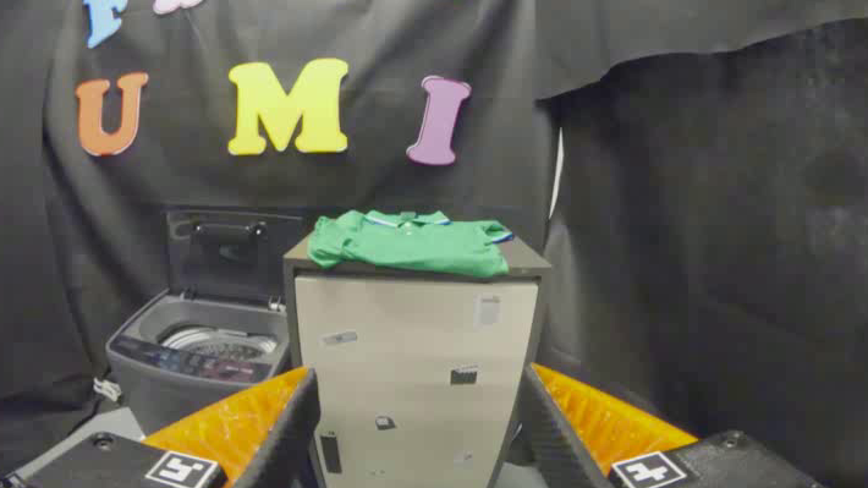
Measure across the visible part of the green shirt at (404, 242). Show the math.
Real size ~ 29.7 cm
Edges: (308, 236), (502, 249)
Size in the image = sqrt((502 - 308)**2 + (249 - 236)**2) = 194 px
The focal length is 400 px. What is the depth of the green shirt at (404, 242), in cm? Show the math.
Distance = focal length * real size / size in the image = 400 * 29.7 / 194 = 61.2 cm
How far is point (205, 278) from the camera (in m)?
0.832
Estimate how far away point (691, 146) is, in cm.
59.9
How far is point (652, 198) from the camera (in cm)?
72.7
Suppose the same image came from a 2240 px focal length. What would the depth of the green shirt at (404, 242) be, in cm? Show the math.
Distance = focal length * real size / size in the image = 2240 * 29.7 / 194 = 342.9 cm
